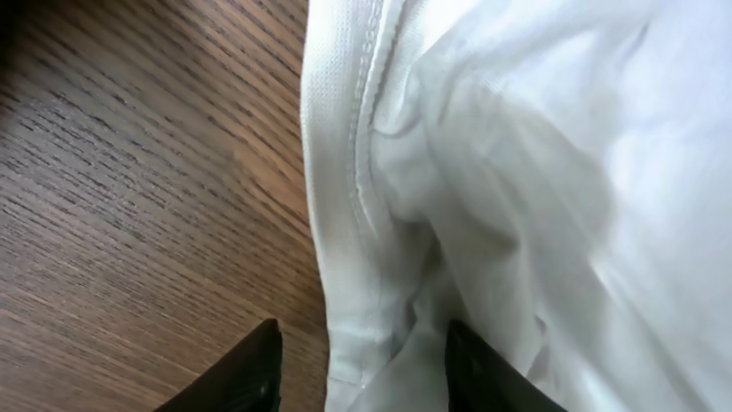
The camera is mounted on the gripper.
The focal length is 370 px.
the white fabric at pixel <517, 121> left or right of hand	Right
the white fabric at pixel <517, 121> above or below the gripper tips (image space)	Above
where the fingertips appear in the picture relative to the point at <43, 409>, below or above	Above
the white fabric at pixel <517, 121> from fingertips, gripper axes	Right by 3.6 cm, then up by 5.2 cm, then forward by 1.6 cm
